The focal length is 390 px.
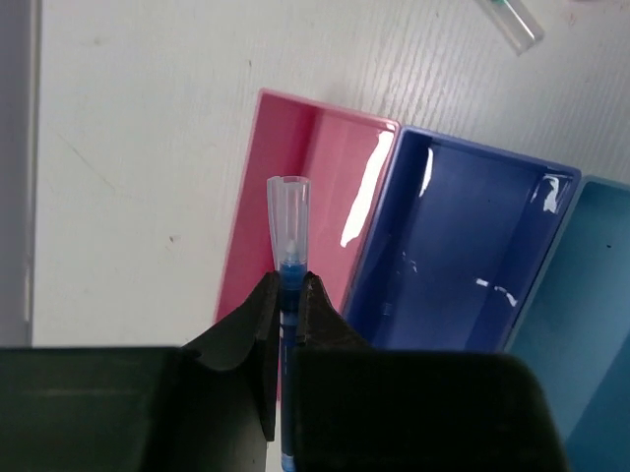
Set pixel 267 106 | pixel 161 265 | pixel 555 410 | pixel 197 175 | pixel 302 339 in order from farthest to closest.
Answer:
pixel 161 265, pixel 197 175, pixel 555 410, pixel 267 106, pixel 302 339

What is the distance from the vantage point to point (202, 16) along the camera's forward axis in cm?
27.5

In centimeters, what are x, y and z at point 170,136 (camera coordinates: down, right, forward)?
(-8.2, -10.8, 30.4)

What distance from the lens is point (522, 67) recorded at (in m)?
0.21

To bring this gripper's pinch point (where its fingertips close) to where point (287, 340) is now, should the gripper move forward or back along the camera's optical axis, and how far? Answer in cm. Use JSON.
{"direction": "back", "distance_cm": 2.4}

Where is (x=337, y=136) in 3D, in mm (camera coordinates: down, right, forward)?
(-67, 19, 250)

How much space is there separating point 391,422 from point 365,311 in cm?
23.4

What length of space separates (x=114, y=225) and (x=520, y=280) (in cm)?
32.0

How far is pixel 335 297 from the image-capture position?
27.2 cm

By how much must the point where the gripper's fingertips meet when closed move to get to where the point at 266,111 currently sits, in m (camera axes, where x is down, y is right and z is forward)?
(-0.085, -0.016, 0.055)

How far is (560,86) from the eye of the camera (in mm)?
206

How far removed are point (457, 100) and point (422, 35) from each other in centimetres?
4.4

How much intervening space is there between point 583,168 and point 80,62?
0.38m

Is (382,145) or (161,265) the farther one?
(161,265)

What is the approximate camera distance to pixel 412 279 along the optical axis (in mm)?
251

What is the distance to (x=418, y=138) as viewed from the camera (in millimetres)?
197

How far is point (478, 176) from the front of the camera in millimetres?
225

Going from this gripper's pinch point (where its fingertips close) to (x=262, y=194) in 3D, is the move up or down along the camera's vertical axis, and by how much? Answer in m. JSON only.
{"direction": "up", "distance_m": 0.044}

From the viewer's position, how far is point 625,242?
0.673 feet

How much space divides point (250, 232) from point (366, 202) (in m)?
0.08

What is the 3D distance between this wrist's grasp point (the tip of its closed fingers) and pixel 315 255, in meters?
0.12

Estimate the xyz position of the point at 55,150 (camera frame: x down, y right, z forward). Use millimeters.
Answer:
(-82, -233, 353)

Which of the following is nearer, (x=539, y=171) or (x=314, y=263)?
(x=539, y=171)

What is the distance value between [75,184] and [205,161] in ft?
0.48

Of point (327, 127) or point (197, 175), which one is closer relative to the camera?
point (327, 127)

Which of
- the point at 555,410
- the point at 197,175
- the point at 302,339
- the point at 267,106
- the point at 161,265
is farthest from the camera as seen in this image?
the point at 161,265

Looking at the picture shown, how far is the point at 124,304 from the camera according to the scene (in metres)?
0.36
